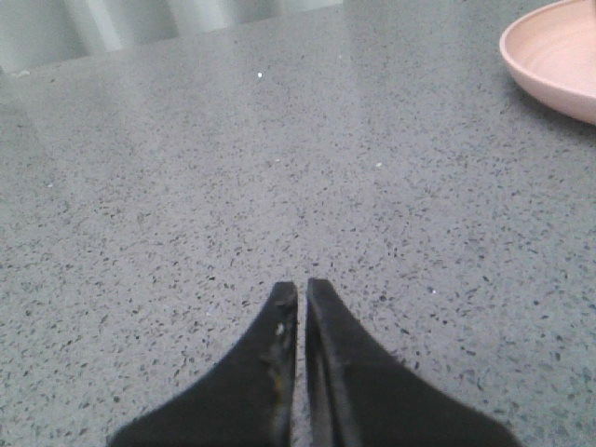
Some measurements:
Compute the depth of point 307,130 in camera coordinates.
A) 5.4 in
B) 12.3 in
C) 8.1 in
B) 12.3 in

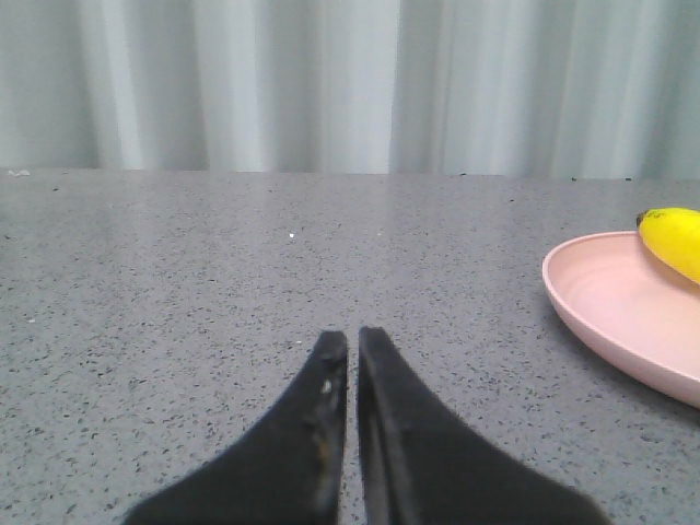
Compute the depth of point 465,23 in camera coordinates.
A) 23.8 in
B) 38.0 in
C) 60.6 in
A) 23.8 in

